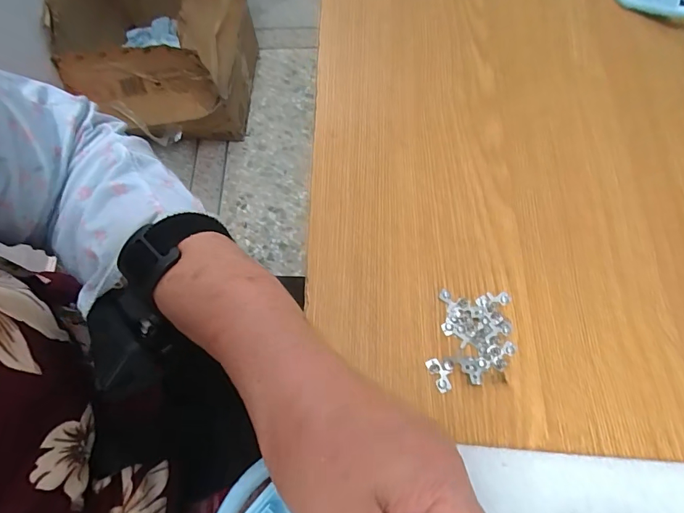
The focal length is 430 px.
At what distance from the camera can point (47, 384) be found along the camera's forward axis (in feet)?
0.787

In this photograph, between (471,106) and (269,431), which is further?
(471,106)

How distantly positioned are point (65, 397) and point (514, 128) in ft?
1.214

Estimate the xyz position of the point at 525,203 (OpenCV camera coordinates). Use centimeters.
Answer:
(13.8, -4.0, 32.4)

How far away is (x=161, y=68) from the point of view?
1.084 metres

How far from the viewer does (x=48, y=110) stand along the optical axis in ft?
0.863

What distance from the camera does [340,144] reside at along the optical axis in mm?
342

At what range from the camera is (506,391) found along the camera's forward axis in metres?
0.270

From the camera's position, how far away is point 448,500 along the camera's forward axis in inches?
6.65

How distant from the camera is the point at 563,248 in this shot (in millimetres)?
310

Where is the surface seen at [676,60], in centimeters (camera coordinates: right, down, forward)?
(29.6, -17.3, 38.1)

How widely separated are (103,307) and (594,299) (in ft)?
1.036

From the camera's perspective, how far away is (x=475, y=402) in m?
0.268

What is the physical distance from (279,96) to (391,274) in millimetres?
1273

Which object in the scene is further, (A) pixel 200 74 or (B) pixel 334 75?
(A) pixel 200 74

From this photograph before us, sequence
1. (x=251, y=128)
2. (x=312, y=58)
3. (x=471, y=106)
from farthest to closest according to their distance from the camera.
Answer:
(x=312, y=58) > (x=251, y=128) > (x=471, y=106)

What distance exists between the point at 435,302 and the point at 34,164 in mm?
259

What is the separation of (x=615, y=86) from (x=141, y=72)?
1.094 m

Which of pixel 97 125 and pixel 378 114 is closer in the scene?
pixel 97 125

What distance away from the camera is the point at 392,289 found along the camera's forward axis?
0.298 metres

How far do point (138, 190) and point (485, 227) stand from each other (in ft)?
0.765

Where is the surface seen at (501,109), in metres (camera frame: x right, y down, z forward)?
(0.134, -0.124, 0.362)

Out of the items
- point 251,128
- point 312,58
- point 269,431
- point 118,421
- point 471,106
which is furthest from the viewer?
point 312,58
